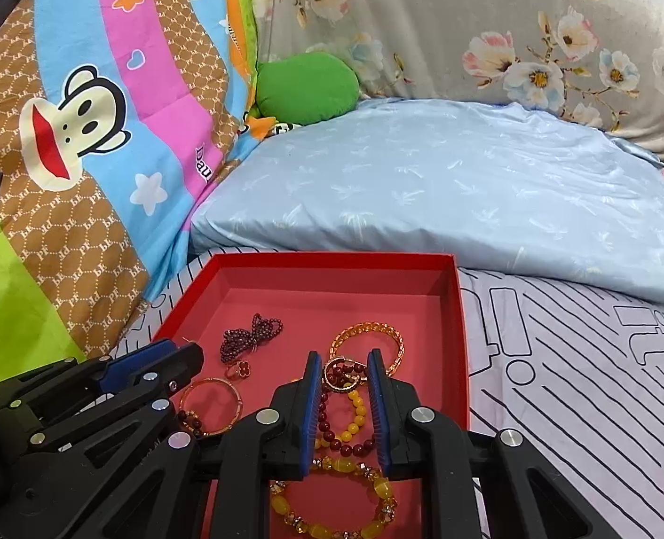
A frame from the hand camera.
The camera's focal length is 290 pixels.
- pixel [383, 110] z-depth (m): 0.78
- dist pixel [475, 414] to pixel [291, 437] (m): 0.15
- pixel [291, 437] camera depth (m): 0.07
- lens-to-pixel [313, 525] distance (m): 0.12
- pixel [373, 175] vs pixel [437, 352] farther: pixel [373, 175]
